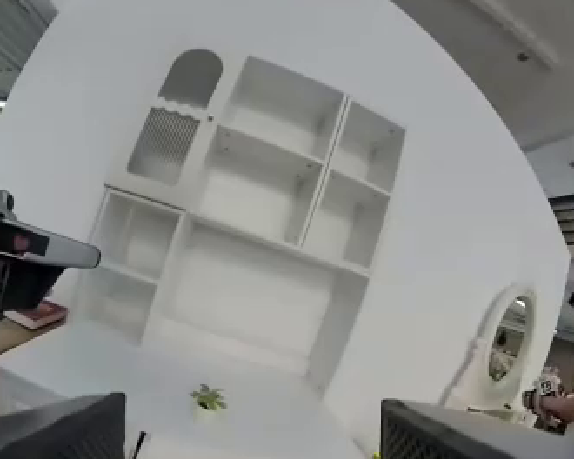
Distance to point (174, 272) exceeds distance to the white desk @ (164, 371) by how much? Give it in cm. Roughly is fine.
26 centimetres
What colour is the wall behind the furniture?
The wall is white.
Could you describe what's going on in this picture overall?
This is a tilted, wide-angle indoor view of a pale desk with a hutch of mostly empty shelves and an arched cabinet door. A small potted plant sits on the desktop, and dark gripper fingers poke in from the bottom edge. Off to the right there is an oval mirror and part of someone's hand, while another dark device juts in from the left.
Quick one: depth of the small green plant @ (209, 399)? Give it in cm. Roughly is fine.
50 centimetres
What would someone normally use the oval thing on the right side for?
Looking at their reflection
